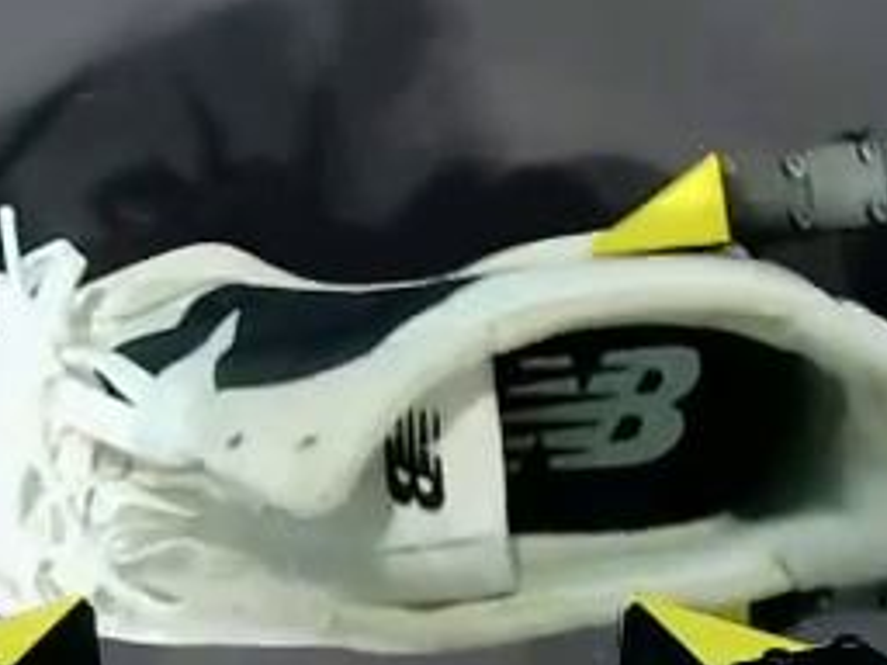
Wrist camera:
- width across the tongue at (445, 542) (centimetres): 2
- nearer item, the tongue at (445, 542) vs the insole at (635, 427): tongue
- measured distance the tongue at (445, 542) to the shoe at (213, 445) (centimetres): 5
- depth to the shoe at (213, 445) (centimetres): 13
